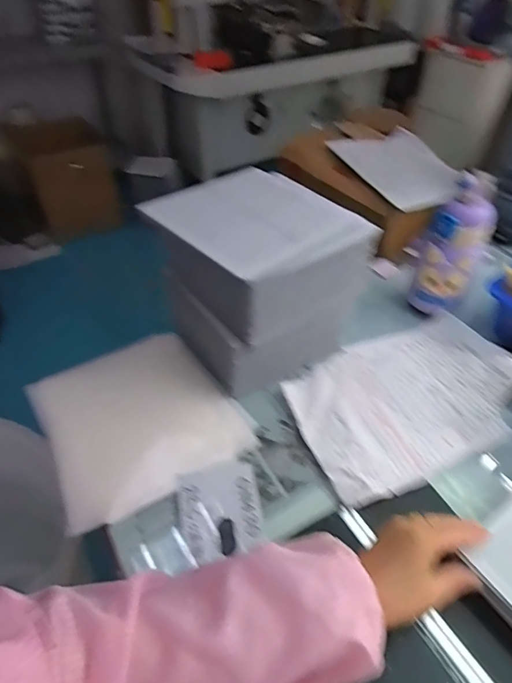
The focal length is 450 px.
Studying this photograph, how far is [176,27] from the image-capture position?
2.066 meters

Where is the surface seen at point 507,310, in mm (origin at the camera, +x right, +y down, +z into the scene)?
(349, -43, 623)

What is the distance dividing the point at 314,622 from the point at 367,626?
3.8 centimetres

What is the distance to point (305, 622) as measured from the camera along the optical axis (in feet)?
1.068

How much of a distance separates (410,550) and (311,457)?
0.526 ft

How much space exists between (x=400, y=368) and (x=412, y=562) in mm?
284

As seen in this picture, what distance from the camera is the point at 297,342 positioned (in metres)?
0.542

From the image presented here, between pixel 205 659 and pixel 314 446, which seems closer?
pixel 205 659

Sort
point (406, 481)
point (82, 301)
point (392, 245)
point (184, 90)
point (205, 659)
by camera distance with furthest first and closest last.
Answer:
point (184, 90), point (82, 301), point (392, 245), point (406, 481), point (205, 659)

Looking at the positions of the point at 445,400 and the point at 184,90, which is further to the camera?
the point at 184,90

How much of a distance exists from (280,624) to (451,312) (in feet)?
1.621

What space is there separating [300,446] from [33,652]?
31.7 centimetres

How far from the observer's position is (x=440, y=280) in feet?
2.065

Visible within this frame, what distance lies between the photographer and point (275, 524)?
1.489 ft

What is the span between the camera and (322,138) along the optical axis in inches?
39.05

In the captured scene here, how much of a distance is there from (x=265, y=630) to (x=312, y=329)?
12.51 inches

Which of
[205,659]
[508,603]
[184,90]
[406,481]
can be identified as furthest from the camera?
[184,90]

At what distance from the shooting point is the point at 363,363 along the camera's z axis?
23.99 inches

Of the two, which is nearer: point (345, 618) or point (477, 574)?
point (345, 618)

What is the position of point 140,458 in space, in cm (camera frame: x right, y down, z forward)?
(-13.2, 13.3, 51.0)

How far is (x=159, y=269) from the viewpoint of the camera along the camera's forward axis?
77.65 inches

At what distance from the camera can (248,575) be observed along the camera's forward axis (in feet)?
1.133

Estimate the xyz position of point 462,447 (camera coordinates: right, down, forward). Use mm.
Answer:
(237, 122, 515)
